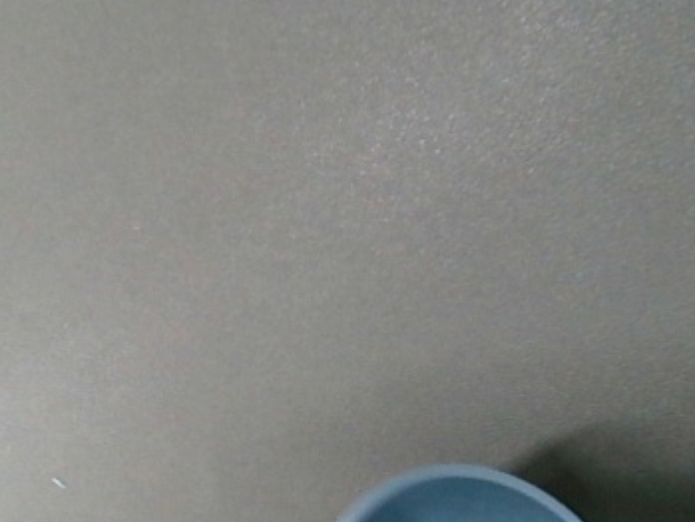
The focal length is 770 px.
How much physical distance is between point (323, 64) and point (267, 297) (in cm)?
6.6

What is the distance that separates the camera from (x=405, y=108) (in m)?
0.18

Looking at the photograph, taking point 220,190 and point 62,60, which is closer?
point 220,190

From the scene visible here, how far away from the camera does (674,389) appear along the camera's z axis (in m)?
0.16

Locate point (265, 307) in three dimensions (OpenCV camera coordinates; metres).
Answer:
(-0.023, 0.014, 0.220)

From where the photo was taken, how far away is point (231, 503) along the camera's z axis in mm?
250

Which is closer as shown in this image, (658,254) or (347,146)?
(658,254)

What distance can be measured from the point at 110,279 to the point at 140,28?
3.32 inches

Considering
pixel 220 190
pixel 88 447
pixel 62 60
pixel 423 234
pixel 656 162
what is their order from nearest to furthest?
1. pixel 656 162
2. pixel 423 234
3. pixel 220 190
4. pixel 62 60
5. pixel 88 447

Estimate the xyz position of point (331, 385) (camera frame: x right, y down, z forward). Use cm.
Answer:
(-0.5, 3.5, 21.2)

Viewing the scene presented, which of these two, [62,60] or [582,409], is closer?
[582,409]

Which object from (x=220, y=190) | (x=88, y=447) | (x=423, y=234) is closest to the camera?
(x=423, y=234)

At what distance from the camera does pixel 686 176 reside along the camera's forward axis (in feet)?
0.48

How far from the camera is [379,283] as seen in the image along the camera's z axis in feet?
0.64

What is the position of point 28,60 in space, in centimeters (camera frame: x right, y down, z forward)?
(-10.7, -6.7, 26.3)

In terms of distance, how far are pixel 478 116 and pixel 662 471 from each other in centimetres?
8.4

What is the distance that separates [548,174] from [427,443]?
0.08 meters

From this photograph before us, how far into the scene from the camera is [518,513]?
165 mm

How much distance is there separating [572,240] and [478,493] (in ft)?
0.19

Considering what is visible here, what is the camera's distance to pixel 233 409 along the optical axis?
23.9 centimetres

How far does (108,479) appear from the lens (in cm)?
29.5

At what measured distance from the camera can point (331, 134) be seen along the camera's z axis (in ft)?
0.64

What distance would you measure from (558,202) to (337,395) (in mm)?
83
